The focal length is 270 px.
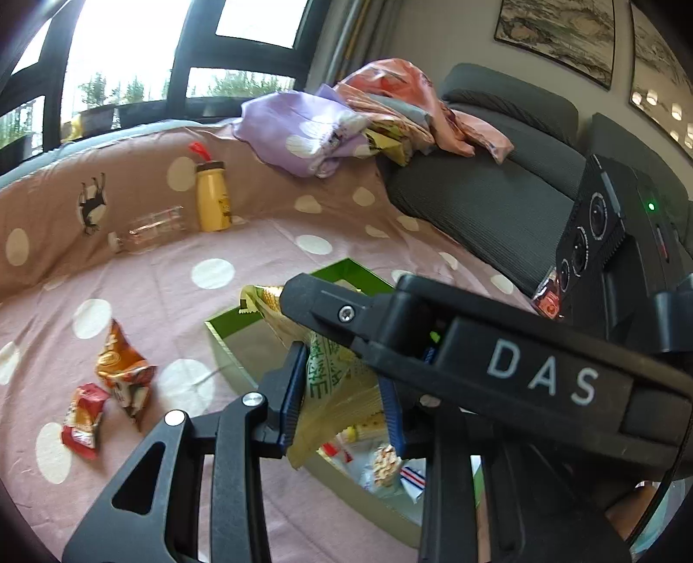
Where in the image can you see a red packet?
(82, 416)

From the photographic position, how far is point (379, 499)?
127 mm

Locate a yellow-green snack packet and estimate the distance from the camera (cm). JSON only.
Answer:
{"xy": [334, 381], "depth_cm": 10.5}

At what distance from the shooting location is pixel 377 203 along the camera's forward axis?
75.8cm

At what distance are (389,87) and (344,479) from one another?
912 millimetres

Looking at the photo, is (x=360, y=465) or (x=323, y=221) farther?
(x=323, y=221)

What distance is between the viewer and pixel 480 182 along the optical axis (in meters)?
0.671

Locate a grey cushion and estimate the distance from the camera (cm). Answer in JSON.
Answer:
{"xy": [477, 195], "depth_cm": 67.2}

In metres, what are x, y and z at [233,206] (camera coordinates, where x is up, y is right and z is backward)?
(0.164, -0.241, -0.511)

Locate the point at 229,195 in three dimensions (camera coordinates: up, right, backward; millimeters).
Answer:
(184, -246, -496)

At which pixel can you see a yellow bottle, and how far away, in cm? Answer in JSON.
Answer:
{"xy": [212, 195], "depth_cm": 44.6}

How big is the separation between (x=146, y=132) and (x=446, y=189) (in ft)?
2.619

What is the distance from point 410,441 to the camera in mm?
65

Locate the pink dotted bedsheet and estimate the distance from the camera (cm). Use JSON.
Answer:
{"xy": [173, 303], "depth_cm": 30.1}

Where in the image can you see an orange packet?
(124,373)

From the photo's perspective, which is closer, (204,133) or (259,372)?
(259,372)

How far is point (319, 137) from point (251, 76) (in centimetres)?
91.5

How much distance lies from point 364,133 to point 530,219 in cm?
50.9

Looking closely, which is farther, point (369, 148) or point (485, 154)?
point (485, 154)

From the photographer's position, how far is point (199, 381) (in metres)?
0.234

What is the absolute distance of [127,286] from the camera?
295 mm

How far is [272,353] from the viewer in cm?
28.7

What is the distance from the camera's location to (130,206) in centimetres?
36.0
